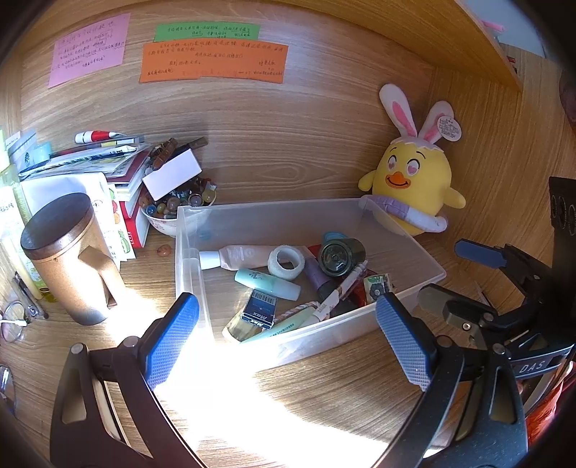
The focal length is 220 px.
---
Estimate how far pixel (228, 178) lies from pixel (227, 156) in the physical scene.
36 millimetres
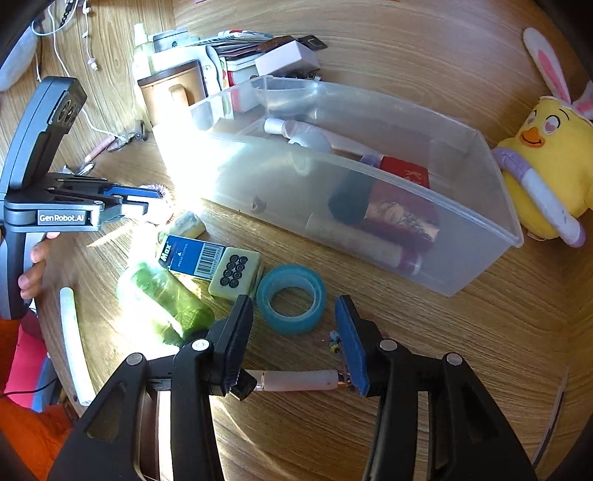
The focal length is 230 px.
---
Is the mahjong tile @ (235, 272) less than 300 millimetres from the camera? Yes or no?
Yes
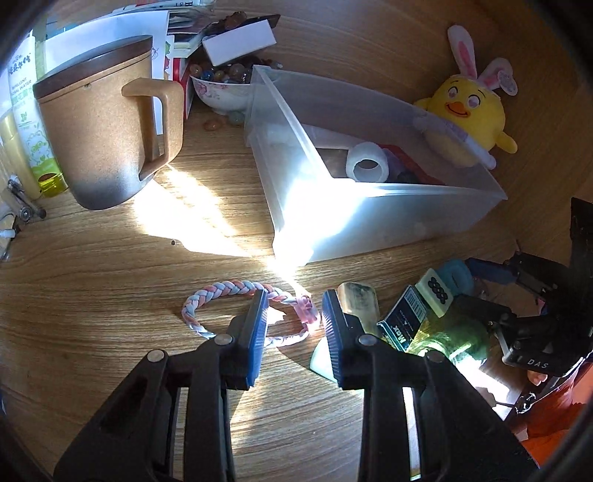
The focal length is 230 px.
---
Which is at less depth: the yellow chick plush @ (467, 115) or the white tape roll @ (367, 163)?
The white tape roll
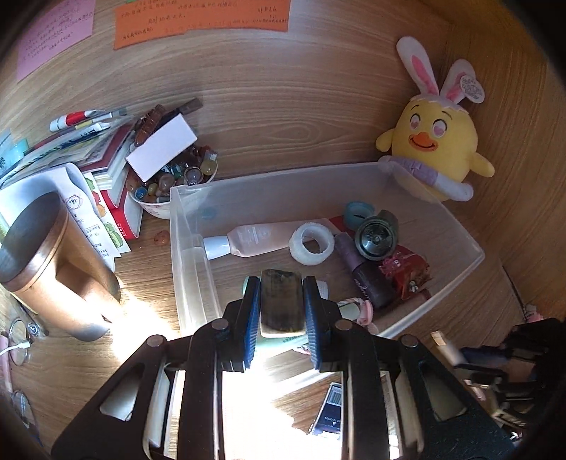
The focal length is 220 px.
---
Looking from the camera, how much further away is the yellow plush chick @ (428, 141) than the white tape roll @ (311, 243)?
36 millimetres
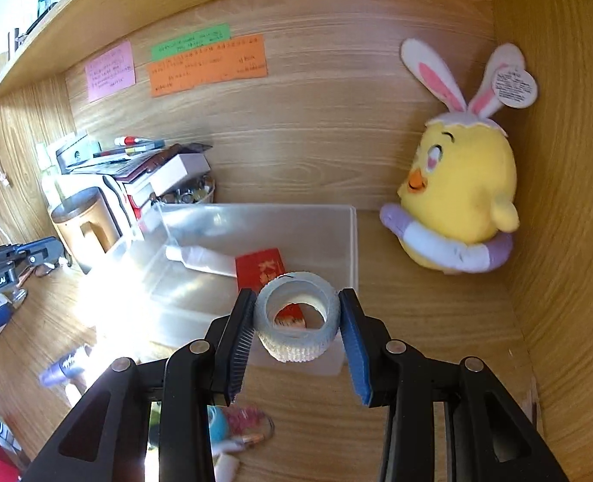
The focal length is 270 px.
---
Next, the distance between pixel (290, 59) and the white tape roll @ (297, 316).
311 millimetres
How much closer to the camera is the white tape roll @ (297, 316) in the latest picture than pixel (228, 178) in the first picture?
113 millimetres
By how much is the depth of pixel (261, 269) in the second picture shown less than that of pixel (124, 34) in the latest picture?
113 millimetres
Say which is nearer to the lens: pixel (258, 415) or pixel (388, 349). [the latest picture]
Pixel (388, 349)
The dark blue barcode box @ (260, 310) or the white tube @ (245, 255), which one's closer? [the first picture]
The dark blue barcode box
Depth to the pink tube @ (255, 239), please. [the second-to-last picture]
213 millimetres
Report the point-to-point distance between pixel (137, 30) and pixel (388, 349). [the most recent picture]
510 millimetres
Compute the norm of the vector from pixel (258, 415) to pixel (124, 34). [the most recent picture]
531 millimetres
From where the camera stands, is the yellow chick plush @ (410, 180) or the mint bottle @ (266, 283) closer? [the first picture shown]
The mint bottle
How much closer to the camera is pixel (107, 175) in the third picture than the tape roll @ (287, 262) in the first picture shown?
153 millimetres
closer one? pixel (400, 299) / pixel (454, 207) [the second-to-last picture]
Pixel (400, 299)
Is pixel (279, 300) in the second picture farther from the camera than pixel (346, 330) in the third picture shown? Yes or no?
Yes
